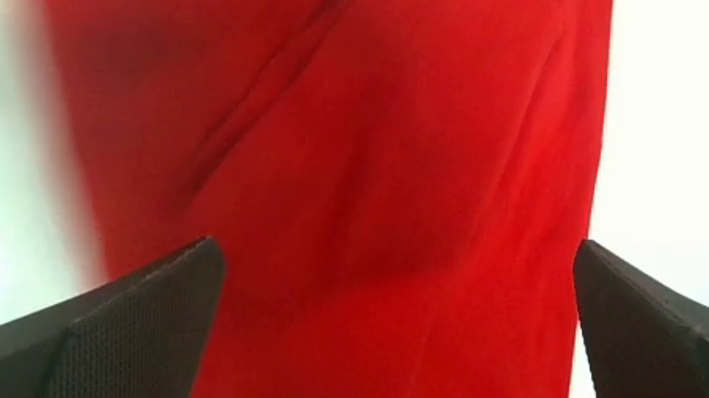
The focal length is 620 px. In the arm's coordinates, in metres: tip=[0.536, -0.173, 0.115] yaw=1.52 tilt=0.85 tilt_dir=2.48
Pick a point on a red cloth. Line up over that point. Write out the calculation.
Red cloth: pixel (330, 47)
Spot straight below the gripper: (279, 185)
Offset right in the image ~ 0.019 m
Offset up in the image ~ 0.047 m
Image right, in the arm's axes = (cos(yaw), sin(yaw)) = (cos(1.52), sin(1.52)) = (0.051, 0.999)
Image up, in the arm's axes = (-sin(yaw), cos(yaw)) = (-0.999, 0.051)
Move = offset right * image right + offset up * image up = 0.019 * (0.051, 0.999) + 0.047 * (-0.999, 0.051) = (-0.046, 0.021) m
Goal = tip + move = (0.536, -0.173) + (-0.046, 0.021) = (0.490, -0.152) m
Distance to move = sqrt((-0.046)**2 + 0.021**2) = 0.051 m
Already lined up (within 0.02 m)? 0.051 >= 0.02, so no
